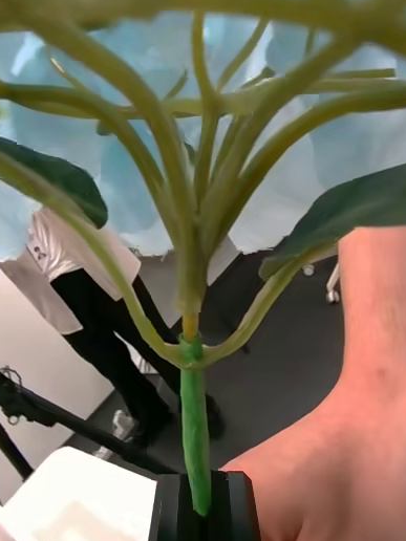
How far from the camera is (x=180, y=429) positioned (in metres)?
1.935

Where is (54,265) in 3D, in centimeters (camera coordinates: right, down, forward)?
(-55.8, -1.7, 153.6)

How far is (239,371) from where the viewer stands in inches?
83.37

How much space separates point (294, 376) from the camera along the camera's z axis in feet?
6.170

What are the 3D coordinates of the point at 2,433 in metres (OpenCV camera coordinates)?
(-0.588, 0.479, 1.180)

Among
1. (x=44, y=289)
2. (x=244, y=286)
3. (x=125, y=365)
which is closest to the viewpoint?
(x=44, y=289)

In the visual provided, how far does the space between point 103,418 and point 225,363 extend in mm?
805

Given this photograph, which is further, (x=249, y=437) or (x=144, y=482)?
(x=249, y=437)

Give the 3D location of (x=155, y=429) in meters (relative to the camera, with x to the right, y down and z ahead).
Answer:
(-0.229, 0.771, 1.973)

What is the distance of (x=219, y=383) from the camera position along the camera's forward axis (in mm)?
2123

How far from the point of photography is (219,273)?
3297 millimetres

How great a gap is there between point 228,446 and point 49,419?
0.912m

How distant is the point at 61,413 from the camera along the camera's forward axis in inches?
43.14

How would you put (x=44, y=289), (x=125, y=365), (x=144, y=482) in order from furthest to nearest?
(x=125, y=365)
(x=44, y=289)
(x=144, y=482)

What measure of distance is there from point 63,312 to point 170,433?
2.641 feet

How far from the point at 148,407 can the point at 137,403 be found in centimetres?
5.9

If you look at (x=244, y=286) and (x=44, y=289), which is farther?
(x=244, y=286)

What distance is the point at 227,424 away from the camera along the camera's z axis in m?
1.839

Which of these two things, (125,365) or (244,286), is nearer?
(125,365)

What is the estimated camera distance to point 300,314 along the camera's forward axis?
2.287m

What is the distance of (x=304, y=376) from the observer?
1.845m

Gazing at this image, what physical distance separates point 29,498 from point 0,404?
0.242 meters

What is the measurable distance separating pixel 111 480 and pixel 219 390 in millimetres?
1358
